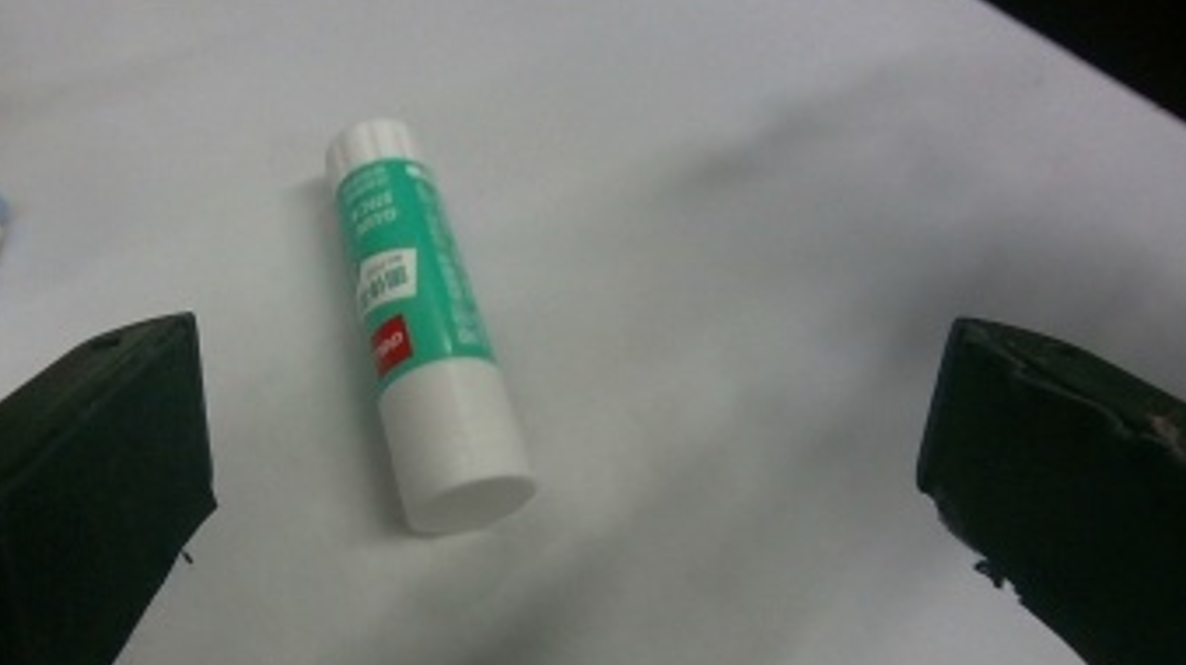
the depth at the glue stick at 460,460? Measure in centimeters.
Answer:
About 13.6 centimeters.
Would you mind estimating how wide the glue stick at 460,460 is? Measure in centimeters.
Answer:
About 2.3 centimeters.
